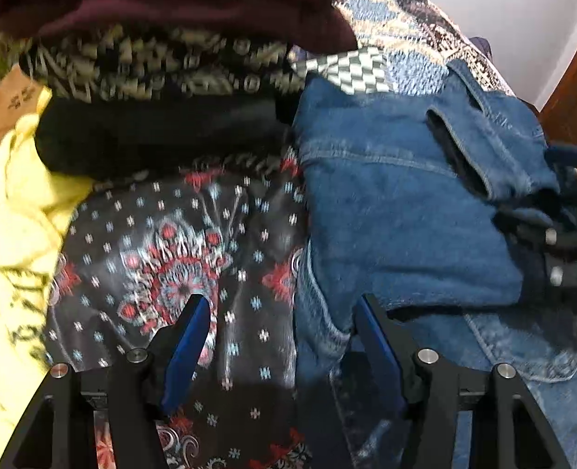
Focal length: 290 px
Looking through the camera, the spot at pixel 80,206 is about 20 cm away.
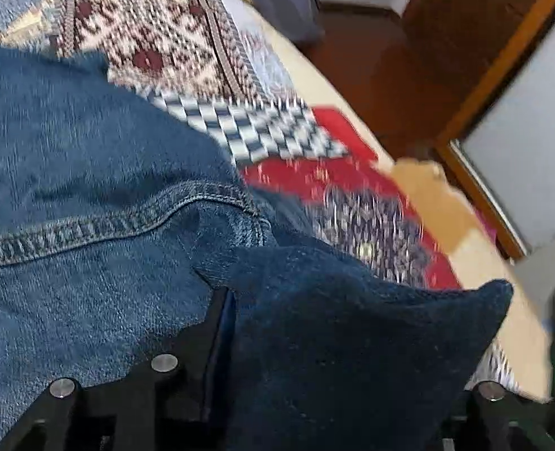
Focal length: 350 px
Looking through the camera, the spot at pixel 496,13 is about 117 cm away.
